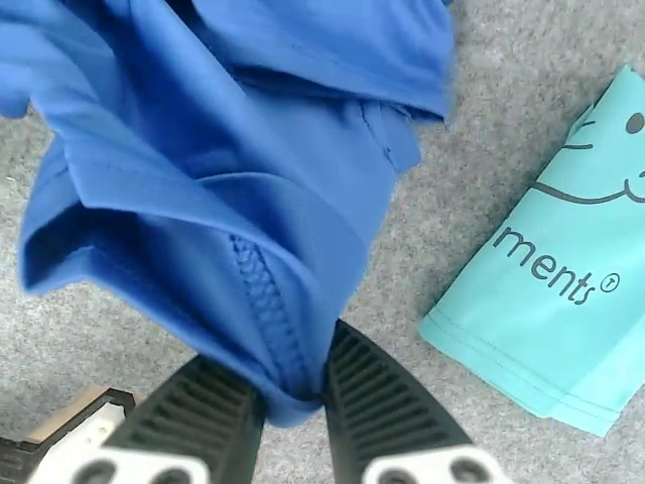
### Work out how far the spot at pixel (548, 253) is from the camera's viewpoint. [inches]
9.3

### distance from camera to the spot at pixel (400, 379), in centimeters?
10.1

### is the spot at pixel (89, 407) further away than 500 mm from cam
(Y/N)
N.

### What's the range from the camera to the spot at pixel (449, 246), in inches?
10.0

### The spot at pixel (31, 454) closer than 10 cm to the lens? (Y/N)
N.

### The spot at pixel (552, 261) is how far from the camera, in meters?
0.237

